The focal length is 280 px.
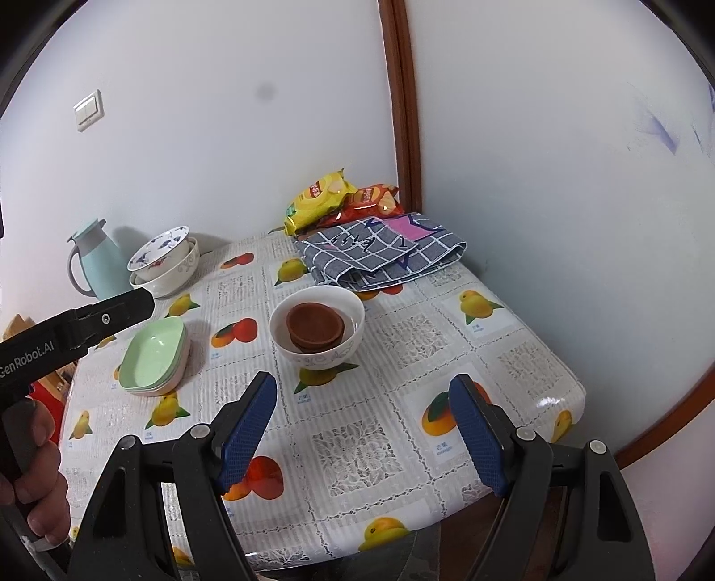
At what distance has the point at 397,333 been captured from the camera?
1.235 ft

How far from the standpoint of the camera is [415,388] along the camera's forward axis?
0.309 m

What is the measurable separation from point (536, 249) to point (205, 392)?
590 millimetres

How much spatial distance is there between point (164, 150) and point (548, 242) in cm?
84.3

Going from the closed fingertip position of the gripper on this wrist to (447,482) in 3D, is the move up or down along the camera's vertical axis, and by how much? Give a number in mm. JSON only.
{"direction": "down", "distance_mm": 139}

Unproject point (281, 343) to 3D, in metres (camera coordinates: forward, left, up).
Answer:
(0.328, 0.100, -0.047)

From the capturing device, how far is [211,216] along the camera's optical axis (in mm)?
607

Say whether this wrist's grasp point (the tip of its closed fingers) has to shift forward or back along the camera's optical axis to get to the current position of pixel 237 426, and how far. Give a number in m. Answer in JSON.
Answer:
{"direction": "back", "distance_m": 0.052}

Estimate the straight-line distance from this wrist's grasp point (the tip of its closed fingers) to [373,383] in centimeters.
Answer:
20.3

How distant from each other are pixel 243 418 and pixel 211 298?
0.477m

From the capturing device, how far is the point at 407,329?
38.0cm

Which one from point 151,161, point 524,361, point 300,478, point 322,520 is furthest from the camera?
point 151,161

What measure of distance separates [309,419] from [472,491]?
19.6cm

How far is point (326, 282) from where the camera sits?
45.0 cm

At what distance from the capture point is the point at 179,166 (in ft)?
1.634

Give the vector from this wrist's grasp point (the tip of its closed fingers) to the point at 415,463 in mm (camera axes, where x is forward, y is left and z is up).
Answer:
(113, -52, -124)

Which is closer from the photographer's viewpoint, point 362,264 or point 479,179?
point 362,264

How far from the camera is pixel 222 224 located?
632mm

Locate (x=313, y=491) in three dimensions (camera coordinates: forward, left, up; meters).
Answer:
(0.229, 0.050, -0.189)

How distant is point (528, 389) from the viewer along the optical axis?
0.281m

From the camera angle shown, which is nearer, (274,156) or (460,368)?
(460,368)

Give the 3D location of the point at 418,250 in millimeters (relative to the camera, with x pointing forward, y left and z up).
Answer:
(478, -98, 96)

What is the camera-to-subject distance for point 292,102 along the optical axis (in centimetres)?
52.0

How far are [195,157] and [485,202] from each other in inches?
26.68

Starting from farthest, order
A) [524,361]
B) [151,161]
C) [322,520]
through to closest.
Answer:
[151,161] → [524,361] → [322,520]

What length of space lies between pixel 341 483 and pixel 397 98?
0.800 m
